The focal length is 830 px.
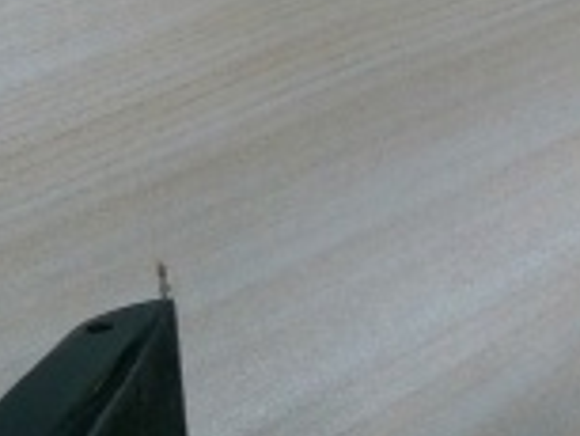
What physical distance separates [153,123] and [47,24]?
0.030 metres

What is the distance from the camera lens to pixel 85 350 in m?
0.082

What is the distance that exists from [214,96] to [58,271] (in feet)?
0.137

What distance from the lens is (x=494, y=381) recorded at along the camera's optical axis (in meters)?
0.126

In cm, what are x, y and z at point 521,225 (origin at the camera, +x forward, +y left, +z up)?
(13.9, -4.0, -0.1)

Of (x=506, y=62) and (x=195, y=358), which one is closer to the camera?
(x=195, y=358)

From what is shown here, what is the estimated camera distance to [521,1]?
165 mm

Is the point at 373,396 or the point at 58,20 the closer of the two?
the point at 373,396

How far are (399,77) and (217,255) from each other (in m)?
0.049

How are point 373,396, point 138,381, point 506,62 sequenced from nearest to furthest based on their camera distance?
point 138,381, point 373,396, point 506,62

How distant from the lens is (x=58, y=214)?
14.3 cm

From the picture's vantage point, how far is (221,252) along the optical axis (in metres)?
0.138

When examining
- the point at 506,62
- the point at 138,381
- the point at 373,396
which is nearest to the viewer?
the point at 138,381

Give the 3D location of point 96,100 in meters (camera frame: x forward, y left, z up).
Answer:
(0.154, 0.033, 0.020)

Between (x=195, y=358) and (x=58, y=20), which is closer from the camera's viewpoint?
(x=195, y=358)

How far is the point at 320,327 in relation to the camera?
5.16 inches

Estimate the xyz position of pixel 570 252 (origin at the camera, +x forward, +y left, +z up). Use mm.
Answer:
(137, -48, -6)

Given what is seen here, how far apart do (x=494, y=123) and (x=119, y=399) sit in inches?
3.82

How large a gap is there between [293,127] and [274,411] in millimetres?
53

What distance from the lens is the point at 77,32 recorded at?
162 mm

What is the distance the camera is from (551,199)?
5.59 inches

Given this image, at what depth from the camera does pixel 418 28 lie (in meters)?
0.162

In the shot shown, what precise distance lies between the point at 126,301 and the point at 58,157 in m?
0.030
